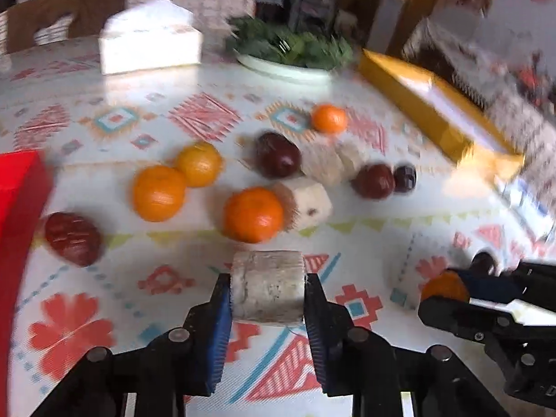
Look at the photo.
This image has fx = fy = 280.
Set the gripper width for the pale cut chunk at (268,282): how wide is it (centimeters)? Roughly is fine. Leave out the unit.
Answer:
3
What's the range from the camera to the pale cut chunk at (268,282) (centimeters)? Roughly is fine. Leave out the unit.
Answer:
11
